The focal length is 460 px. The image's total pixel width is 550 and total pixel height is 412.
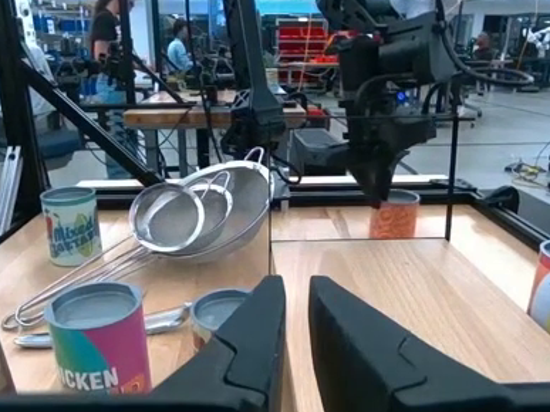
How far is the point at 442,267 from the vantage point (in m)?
0.455

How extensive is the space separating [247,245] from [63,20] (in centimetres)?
418.6

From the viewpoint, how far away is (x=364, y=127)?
56.5 cm

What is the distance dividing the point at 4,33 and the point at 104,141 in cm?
20.3

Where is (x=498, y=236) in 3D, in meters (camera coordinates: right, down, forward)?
(0.308, 0.043, 0.647)

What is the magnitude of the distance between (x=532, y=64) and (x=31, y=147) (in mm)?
4918

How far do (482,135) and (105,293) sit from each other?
16.875ft

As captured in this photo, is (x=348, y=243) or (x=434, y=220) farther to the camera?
(x=434, y=220)

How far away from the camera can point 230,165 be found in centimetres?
61.6

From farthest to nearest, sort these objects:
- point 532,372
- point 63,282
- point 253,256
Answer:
1. point 253,256
2. point 63,282
3. point 532,372

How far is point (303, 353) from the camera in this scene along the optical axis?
31.8 cm

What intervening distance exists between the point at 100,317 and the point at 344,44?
1.341 ft

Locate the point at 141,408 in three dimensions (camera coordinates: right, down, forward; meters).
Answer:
(-0.010, 0.015, 0.033)

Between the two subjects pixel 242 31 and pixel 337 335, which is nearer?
pixel 337 335

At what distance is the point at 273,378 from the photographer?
0.209 ft

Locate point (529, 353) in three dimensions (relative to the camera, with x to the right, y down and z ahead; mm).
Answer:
(178, 103, 325)

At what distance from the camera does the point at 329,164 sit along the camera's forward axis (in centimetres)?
57.1

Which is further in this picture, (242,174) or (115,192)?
(115,192)

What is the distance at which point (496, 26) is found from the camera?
4535 mm

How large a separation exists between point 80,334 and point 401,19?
0.473 meters

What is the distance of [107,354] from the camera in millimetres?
291

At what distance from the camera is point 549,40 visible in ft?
14.382

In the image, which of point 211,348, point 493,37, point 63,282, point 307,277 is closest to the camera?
point 211,348
